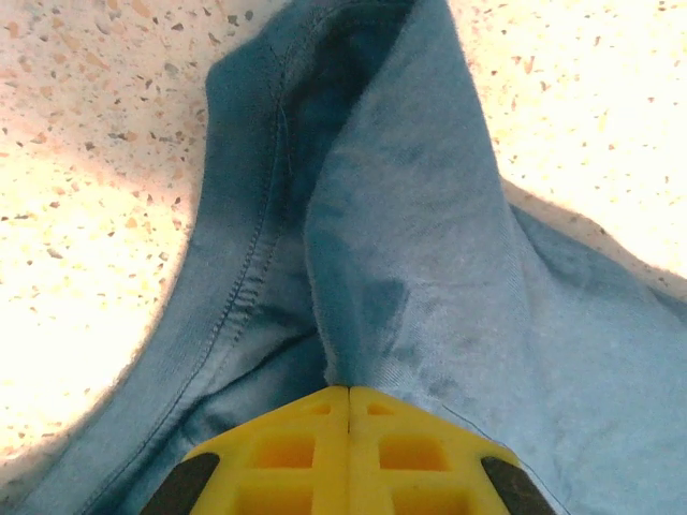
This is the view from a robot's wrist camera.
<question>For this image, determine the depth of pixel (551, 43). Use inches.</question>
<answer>Pixel (551, 43) sits about 5.6 inches away.</answer>
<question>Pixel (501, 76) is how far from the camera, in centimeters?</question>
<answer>I'd say 14.1 centimeters.</answer>
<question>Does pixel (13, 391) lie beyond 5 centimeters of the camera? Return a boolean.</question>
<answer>True</answer>
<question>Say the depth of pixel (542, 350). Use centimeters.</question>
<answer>16.1 centimeters.</answer>
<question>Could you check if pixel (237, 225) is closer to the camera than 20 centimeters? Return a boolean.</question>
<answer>True</answer>
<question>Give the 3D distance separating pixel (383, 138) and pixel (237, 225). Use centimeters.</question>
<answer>Looks like 5.1 centimeters.</answer>
